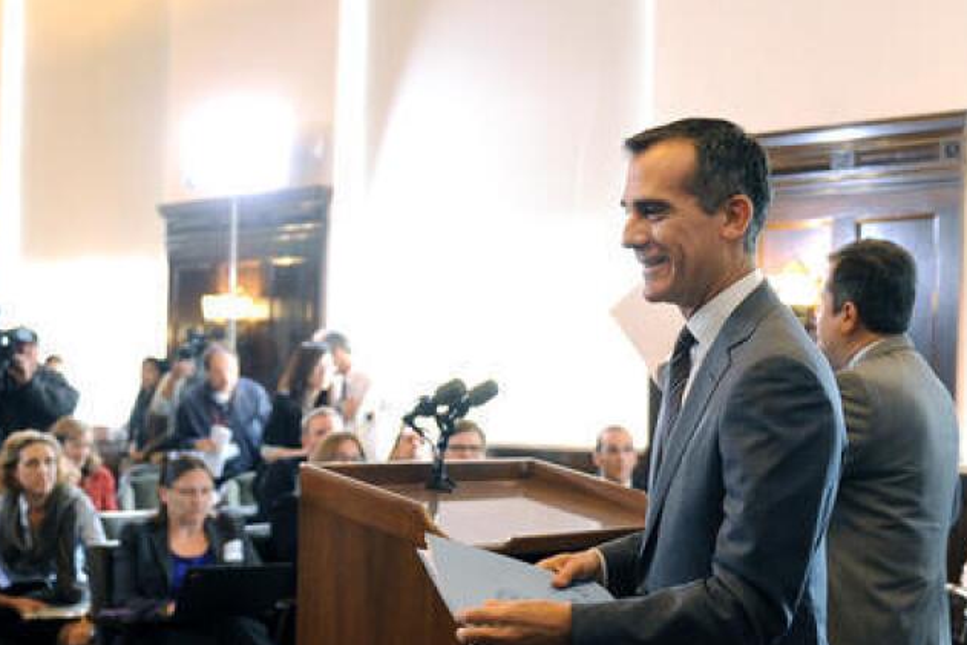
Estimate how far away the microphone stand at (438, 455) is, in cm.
242.0
